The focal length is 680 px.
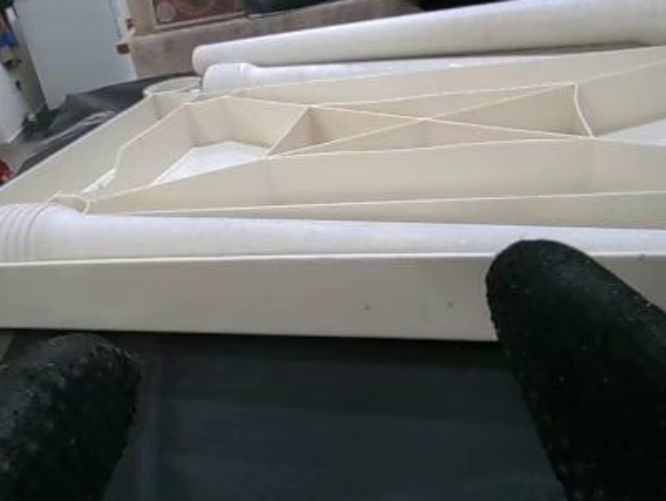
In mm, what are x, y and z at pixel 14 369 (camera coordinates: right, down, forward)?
(-37, 14, 77)

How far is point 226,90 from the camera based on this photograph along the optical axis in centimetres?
55.5

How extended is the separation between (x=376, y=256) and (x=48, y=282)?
0.493 feet

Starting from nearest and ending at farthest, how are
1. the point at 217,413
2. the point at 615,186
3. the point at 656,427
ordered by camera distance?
the point at 656,427, the point at 217,413, the point at 615,186

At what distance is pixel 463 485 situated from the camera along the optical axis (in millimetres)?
192

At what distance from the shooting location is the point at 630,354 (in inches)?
2.78

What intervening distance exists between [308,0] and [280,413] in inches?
49.28

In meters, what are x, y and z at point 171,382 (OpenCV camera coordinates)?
(-0.062, 0.051, 0.257)

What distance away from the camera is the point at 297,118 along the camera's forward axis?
0.460 m

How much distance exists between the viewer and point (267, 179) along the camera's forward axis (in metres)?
0.380

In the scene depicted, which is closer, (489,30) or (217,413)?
(217,413)

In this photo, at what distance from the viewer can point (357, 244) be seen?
270 mm

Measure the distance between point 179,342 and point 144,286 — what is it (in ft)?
0.093

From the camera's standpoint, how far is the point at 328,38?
575mm

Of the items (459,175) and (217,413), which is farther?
(459,175)

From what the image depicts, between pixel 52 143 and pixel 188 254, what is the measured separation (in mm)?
384

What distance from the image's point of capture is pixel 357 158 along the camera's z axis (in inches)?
14.76

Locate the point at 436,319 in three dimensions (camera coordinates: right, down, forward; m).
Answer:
(0.039, 0.026, 0.254)

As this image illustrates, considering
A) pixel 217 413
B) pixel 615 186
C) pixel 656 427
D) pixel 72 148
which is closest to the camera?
pixel 656 427

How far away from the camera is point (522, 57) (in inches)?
20.58

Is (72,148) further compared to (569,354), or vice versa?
(72,148)

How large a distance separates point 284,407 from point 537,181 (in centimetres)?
18.8
